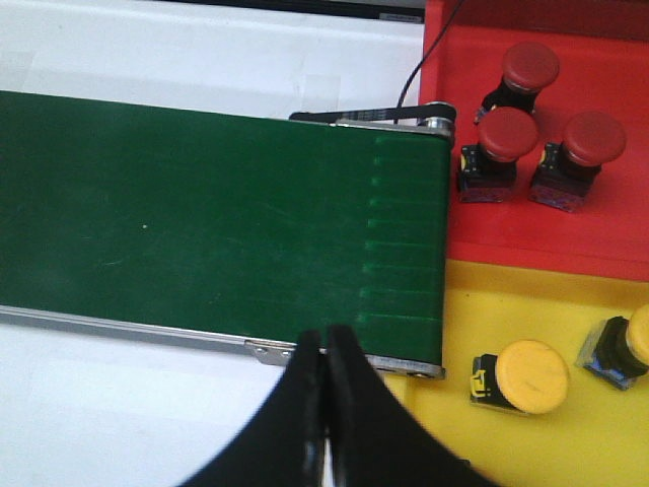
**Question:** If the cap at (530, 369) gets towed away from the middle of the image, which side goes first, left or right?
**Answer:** Right.

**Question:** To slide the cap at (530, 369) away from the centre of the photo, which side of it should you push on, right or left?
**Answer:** Left.

